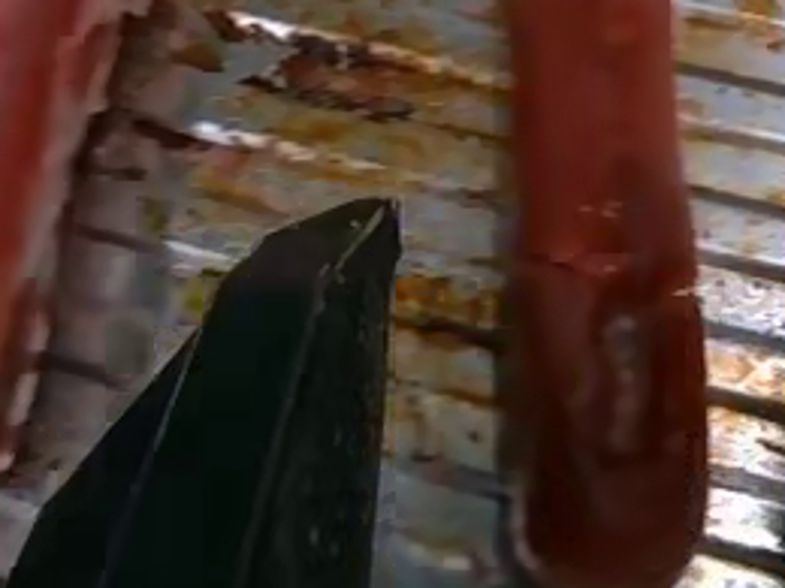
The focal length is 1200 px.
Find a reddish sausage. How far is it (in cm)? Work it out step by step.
Pixel: (605, 327)
Edges: (514, 134), (677, 134)
Apparent size = 677 - 514 = 163 px
Actual size ~ 1.4 cm
Distance from the camera = focal length * actual size / apparent size = 1200 * 1.4 / 163 = 10.3 cm
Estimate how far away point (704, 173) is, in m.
0.11
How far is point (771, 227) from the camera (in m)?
0.11
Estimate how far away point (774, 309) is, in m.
0.11
